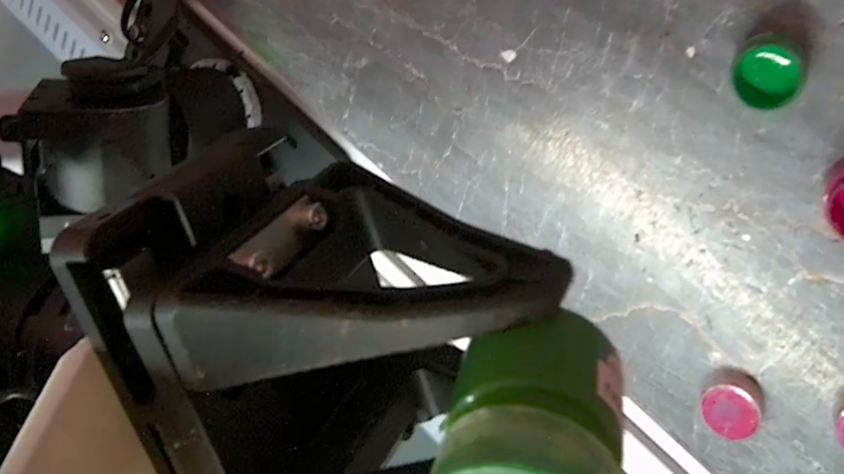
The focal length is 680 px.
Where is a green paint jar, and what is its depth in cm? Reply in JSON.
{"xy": [527, 473], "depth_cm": 10.6}
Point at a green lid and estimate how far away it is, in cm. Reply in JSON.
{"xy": [768, 72], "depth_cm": 30.6}
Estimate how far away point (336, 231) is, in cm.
16.8
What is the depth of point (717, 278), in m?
0.367
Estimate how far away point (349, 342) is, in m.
0.135
